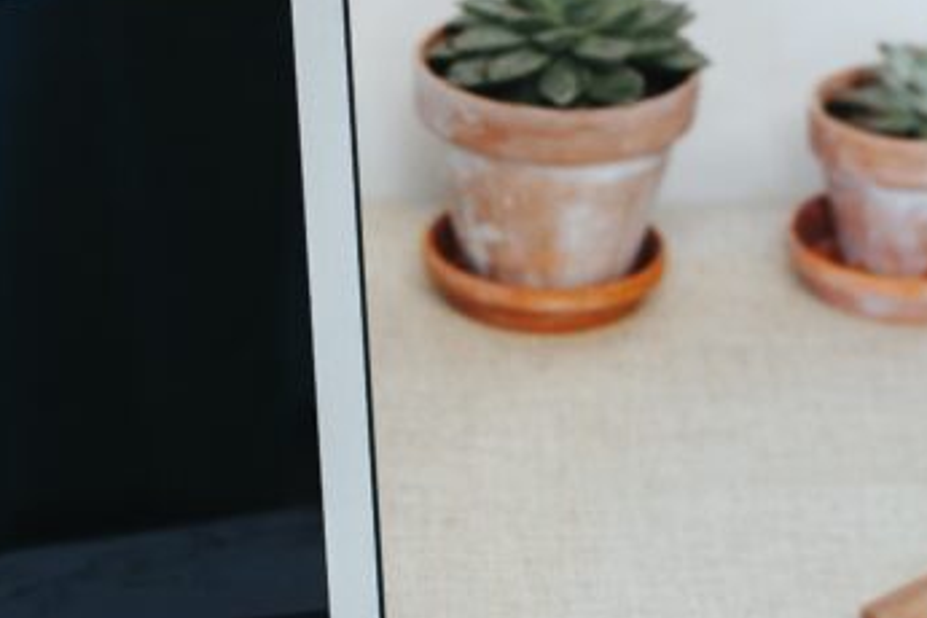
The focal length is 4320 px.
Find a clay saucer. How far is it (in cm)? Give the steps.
Pixel: (533, 299)
Endpoints: (428, 272), (648, 294)
Size in pixels = √((648 - 428)² + (294 - 272)²) = 221 px
Actual size ≈ 7.4 cm
Distance from the camera = focal length × actual size / size in pixels = 4320 × 7.4 / 221 = 144.7 cm
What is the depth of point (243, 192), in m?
1.118
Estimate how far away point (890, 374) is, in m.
1.431
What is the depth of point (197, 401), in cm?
112.8
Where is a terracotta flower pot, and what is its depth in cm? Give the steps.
Pixel: (552, 178)
Endpoints: (447, 167), (656, 189)
Size in pixels = √((656 - 447)² + (189 - 167)²) = 210 px
Actual size ≈ 6.9 cm
Distance from the camera = focal length × actual size / size in pixels = 4320 × 6.9 / 210 = 141.9 cm
